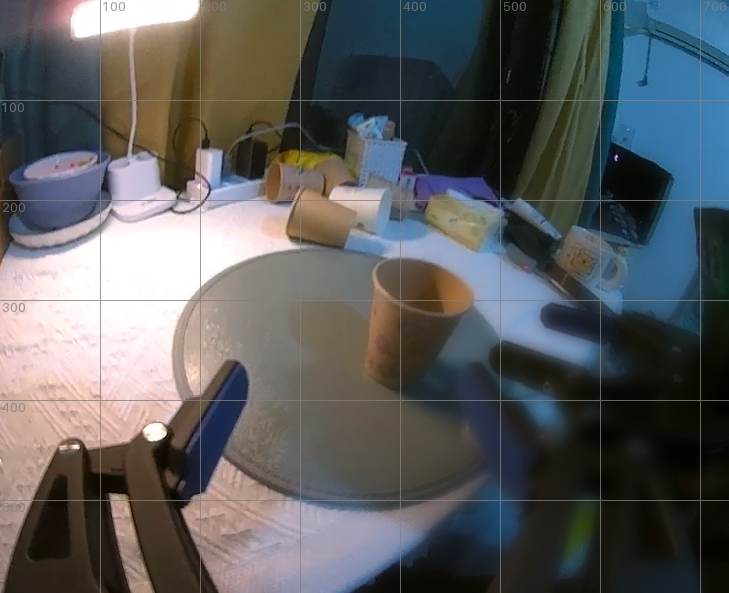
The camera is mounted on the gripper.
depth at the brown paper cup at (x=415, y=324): 20.5 cm.
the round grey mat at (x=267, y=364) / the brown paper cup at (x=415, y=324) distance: 11.8 cm.
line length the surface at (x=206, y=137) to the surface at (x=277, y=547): 53.0 cm.
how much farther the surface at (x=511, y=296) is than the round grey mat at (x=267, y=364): 17.7 cm.
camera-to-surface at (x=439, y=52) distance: 77.4 cm.
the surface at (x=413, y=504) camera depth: 17.6 cm.
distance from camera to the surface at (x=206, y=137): 43.4 cm.
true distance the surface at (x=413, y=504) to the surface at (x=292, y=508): 7.4 cm.
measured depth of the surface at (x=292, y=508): 15.9 cm.
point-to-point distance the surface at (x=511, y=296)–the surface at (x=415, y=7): 77.8 cm.
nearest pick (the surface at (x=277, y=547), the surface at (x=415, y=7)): The surface at (x=277, y=547).
